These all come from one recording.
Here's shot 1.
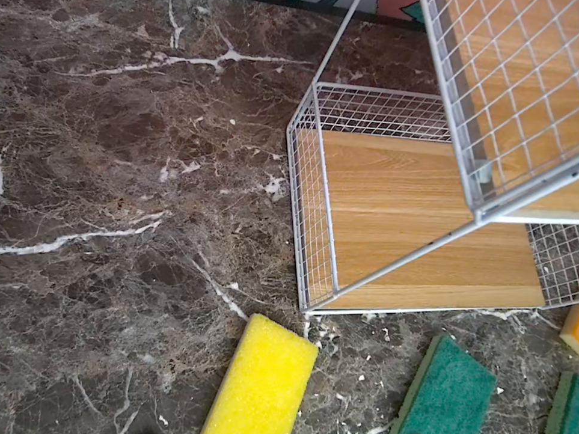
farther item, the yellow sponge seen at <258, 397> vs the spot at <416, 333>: the spot at <416, 333>
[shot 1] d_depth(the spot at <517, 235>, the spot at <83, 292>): 16.3 cm
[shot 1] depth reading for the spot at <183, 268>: 38.5 cm
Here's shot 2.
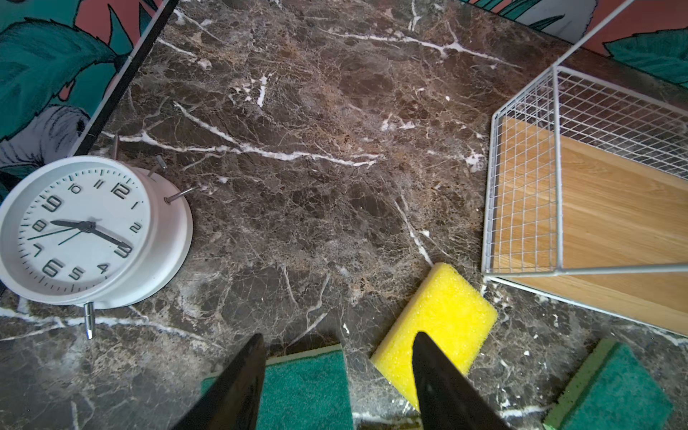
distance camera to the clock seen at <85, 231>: 18.0 cm
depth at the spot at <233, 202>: 24.6 cm
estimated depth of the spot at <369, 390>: 22.1 cm
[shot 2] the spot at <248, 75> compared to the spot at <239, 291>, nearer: the spot at <239, 291>
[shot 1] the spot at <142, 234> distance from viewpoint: 38.2 cm
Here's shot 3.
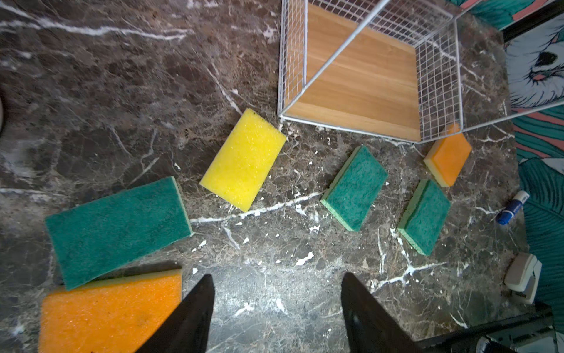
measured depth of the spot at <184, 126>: 26.0 cm
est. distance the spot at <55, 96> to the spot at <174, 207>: 17.1 cm
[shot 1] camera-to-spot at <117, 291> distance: 35.8 cm
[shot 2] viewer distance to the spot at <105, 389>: 19.5 cm
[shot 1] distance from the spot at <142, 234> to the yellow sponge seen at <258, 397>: 17.8 cm
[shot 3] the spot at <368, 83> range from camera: 36.0 cm
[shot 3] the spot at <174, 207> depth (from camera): 22.7 cm
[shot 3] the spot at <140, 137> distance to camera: 24.1 cm
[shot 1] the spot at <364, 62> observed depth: 55.2 cm
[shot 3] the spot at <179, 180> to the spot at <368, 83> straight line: 34.9 cm
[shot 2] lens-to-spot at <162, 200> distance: 20.0 cm
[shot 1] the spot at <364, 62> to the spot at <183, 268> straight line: 35.4 cm
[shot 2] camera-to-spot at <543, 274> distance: 19.3 cm
